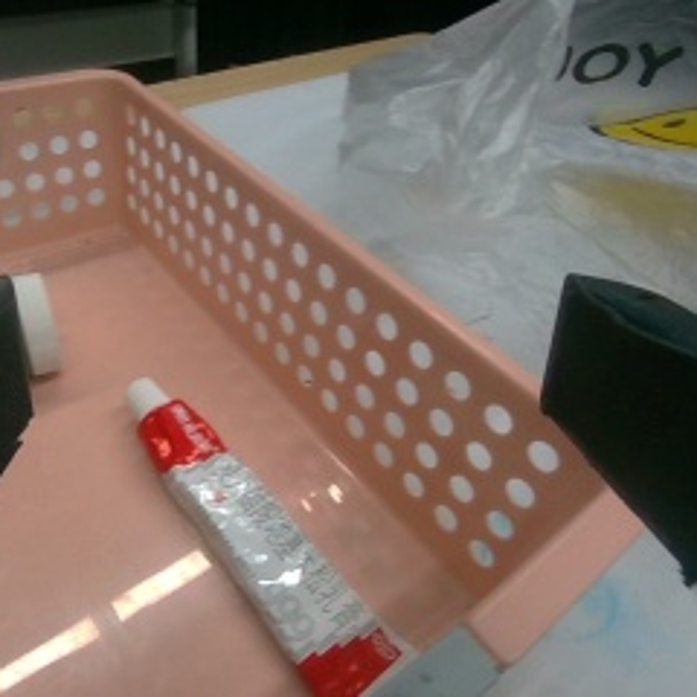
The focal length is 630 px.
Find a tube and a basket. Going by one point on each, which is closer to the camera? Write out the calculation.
Tube: pixel (344, 649), depth ≈ 18.1 cm
Basket: pixel (219, 297), depth ≈ 28.3 cm
Depths: 18.1 < 28.3
Answer: tube
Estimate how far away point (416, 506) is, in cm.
21.3
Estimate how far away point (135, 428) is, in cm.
24.7
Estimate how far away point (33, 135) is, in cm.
29.6
